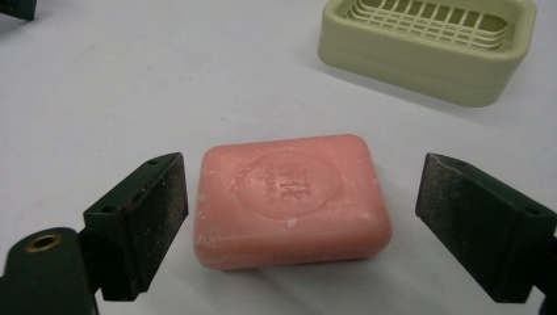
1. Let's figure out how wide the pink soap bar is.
54 millimetres
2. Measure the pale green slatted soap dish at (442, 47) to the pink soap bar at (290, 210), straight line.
129 millimetres
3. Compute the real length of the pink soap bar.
76 millimetres
